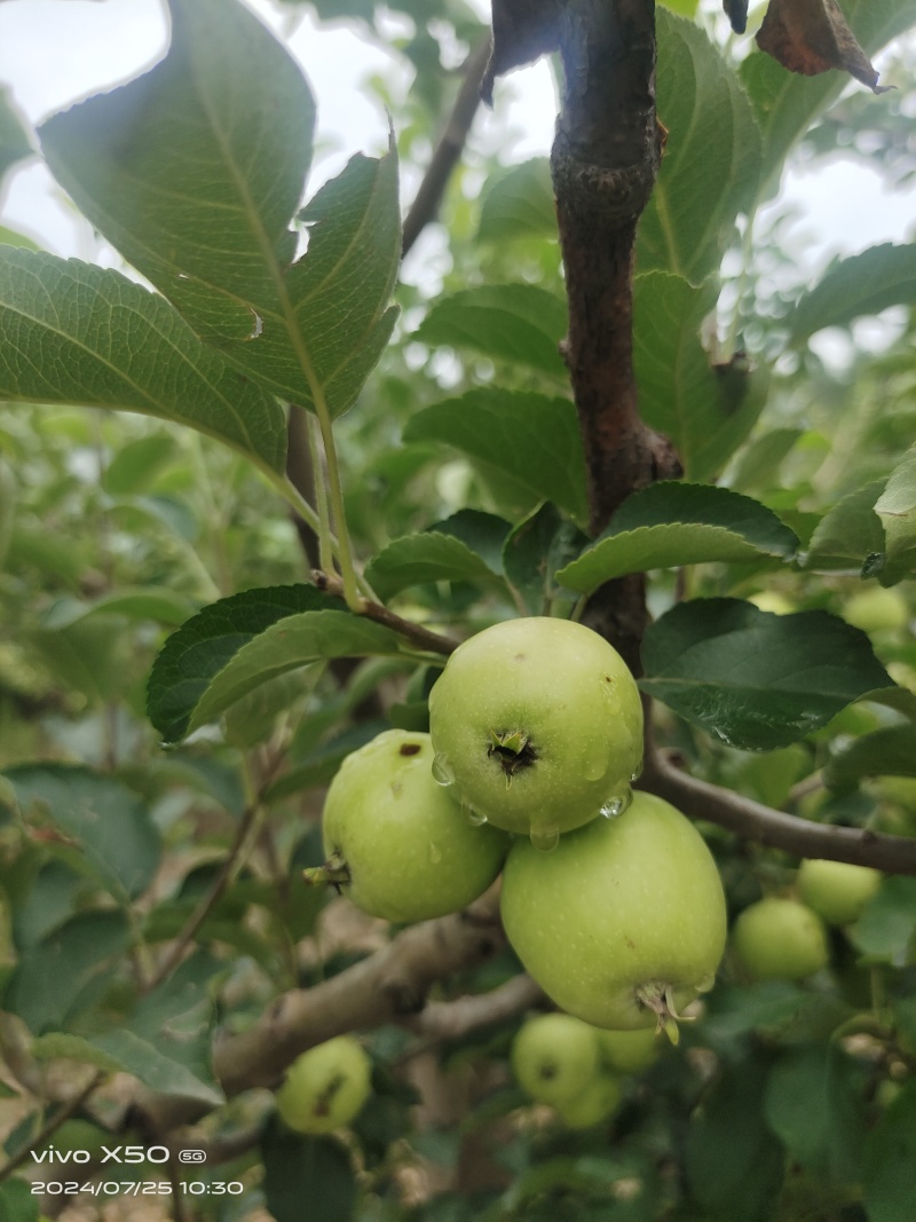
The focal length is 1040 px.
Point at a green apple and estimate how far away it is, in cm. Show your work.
Pixel: (618, 915)
Opposite edges: (506, 932), (724, 900)
Size in pixels = √((724 − 506)² + (932 − 900)²) = 220 px
Physical size ≈ 4.9 cm
Depth = focal length × physical size / size in pixels = 1040 × 4.9 / 220 = 23.2 cm
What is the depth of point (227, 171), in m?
0.185
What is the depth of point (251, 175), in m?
0.187
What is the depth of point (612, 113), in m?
0.192
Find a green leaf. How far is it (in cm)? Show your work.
Pixel: (697, 156)
Opposite edges: (691, 283), (697, 25)
Size in pixels = √((697 − 691)² + (283 − 25)²) = 258 px
Physical size ≈ 6.4 cm
Depth = focal length × physical size / size in pixels = 1040 × 6.4 / 258 = 25.8 cm
